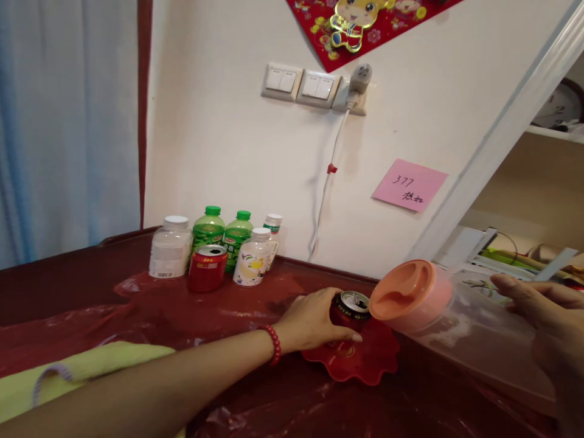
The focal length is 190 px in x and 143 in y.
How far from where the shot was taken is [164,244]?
400 millimetres

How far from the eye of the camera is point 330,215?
534 mm

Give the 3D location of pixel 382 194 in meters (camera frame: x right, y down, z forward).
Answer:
(0.242, -0.084, 0.485)

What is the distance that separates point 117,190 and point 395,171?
701 mm

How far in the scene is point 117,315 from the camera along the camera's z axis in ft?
1.10

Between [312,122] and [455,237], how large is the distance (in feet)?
1.97

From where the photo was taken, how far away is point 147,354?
0.822ft

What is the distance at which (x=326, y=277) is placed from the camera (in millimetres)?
547

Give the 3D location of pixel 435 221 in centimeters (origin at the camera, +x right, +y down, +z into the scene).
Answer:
(38.7, 1.0, 48.1)

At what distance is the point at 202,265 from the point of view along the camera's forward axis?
1.259ft

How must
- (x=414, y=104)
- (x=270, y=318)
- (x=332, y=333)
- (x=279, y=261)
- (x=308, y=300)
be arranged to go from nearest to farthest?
(x=332, y=333)
(x=308, y=300)
(x=270, y=318)
(x=414, y=104)
(x=279, y=261)

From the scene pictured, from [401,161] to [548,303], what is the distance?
42.1 cm

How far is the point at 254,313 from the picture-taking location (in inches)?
14.72

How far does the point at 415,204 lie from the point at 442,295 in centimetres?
36.4

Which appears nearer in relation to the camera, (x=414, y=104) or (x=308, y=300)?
(x=308, y=300)

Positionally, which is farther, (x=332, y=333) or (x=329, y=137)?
(x=329, y=137)

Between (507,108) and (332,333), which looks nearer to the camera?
(332,333)

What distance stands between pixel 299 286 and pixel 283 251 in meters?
0.17

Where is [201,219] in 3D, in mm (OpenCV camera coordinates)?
(-204, 3, 459)

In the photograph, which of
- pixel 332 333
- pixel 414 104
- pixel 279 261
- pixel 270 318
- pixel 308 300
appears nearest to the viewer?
pixel 332 333

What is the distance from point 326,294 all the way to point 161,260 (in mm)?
341

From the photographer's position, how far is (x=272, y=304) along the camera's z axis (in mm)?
405

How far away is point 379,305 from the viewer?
0.851 feet
